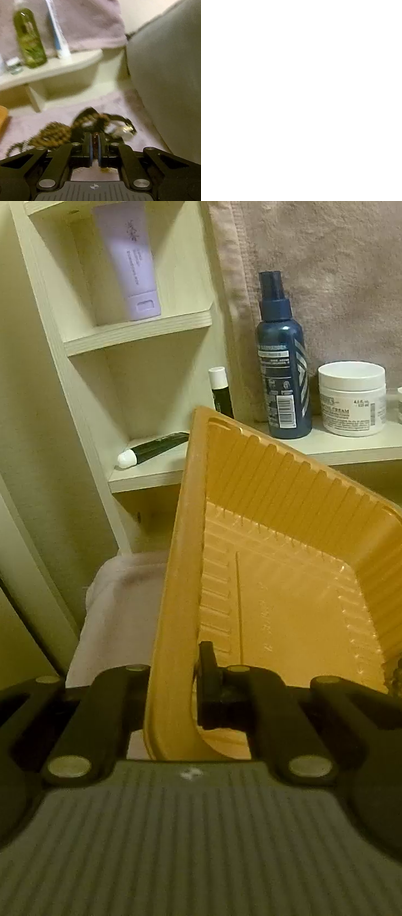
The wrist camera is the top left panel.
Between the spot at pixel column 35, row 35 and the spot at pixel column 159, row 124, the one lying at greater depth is the spot at pixel column 35, row 35.
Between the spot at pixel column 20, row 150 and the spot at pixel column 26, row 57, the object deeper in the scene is the spot at pixel column 26, row 57.
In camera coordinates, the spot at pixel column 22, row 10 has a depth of 26.0 centimetres.
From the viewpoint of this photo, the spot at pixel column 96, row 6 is 29.7 centimetres away.
